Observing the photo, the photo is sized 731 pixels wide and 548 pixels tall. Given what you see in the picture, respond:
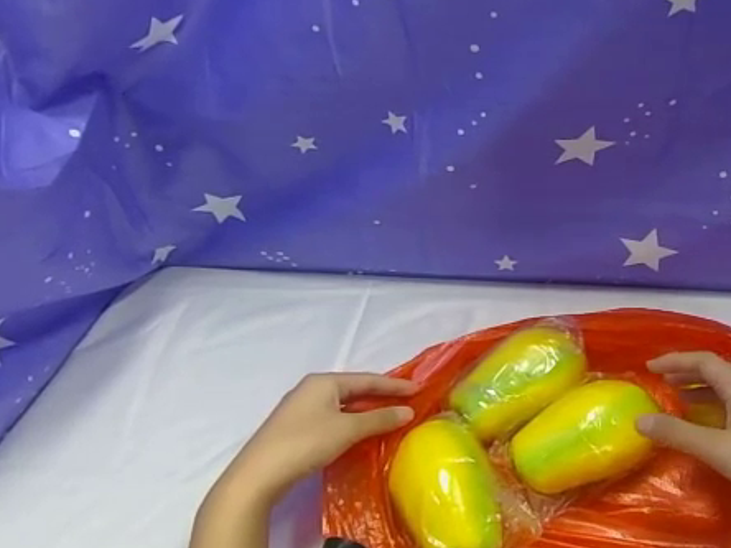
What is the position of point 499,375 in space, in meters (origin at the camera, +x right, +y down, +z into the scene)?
(0.095, 0.081, 0.547)

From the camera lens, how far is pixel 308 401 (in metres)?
0.518

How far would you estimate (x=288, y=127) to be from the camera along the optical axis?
2.065ft

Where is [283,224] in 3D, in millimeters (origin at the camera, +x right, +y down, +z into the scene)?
(-72, -50, 733)

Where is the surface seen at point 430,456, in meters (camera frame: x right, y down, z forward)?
(0.043, 0.132, 0.508)

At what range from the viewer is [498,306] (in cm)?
69.8

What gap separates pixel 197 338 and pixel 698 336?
16.99 inches

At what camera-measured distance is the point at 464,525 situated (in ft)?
1.541

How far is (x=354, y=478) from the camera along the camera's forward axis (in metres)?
0.508

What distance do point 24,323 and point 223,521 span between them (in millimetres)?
335

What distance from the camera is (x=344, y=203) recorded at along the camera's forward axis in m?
0.676

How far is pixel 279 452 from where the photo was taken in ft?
1.587

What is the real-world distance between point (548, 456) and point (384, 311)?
257 mm

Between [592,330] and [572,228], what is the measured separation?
0.109 m

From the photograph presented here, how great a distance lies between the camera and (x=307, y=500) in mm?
566

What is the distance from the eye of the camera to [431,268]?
0.712 m
